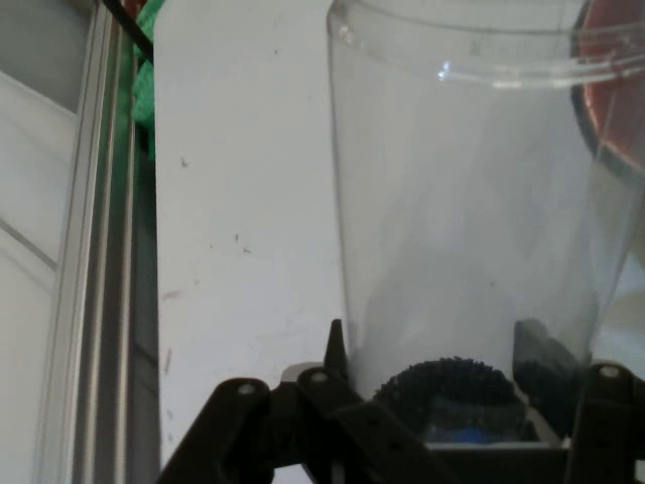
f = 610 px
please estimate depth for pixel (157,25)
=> 730 mm
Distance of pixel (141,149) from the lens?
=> 817 mm
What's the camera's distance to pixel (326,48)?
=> 453 mm
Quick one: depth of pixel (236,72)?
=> 540 mm
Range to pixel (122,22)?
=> 730 mm
